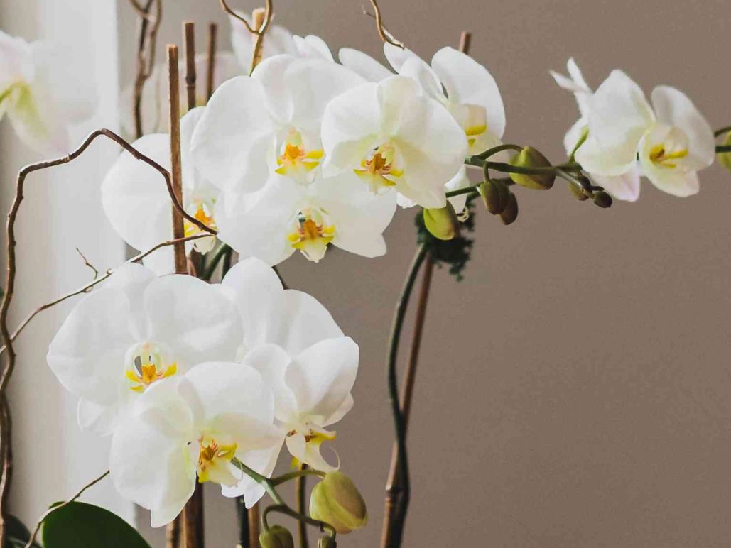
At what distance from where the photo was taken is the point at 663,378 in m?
1.39

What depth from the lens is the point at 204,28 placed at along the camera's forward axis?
107 centimetres

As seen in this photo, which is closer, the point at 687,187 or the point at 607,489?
the point at 687,187

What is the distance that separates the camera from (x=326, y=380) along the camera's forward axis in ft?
2.09

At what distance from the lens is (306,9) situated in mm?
1120

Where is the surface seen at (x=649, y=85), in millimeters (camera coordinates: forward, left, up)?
(1383, -262, 176)

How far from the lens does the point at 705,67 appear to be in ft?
4.57

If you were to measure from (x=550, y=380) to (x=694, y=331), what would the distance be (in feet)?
0.58

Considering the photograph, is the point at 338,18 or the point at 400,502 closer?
the point at 400,502

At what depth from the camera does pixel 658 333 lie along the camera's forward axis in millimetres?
1386

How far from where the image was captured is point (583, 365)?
1336 millimetres

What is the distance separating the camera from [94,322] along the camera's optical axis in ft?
2.06

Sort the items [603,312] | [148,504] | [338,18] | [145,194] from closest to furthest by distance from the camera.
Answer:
[148,504] → [145,194] → [338,18] → [603,312]

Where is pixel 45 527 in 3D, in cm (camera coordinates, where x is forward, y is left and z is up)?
(76, 18, -14)

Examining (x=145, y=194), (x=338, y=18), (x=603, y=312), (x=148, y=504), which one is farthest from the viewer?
(x=603, y=312)

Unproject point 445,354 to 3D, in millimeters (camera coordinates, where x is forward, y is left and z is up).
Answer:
(1259, -69, -71)

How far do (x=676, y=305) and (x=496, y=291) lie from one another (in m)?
0.21

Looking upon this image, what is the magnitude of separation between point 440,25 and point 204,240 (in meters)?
0.54

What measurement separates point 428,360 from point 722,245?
13.6 inches

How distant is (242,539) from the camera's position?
0.76 m

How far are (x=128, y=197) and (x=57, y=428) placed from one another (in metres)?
0.40

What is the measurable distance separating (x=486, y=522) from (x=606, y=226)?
29 centimetres

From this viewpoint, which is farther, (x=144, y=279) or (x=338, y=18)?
(x=338, y=18)
